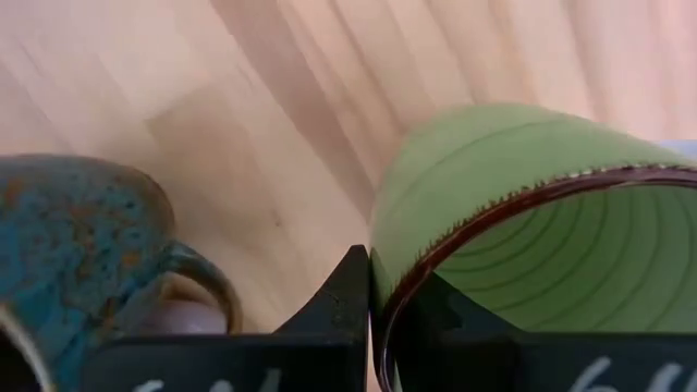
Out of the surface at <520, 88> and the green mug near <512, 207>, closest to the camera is the green mug near <512, 207>.
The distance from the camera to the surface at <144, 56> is 172 millimetres.
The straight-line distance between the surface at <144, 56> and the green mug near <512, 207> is 183 millimetres.
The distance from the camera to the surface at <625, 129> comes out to 172 millimetres.
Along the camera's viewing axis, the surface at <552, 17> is 157 millimetres out.
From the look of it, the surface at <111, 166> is 170 millimetres from the camera.
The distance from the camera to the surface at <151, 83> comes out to 176 millimetres.
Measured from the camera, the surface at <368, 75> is 170 millimetres away.
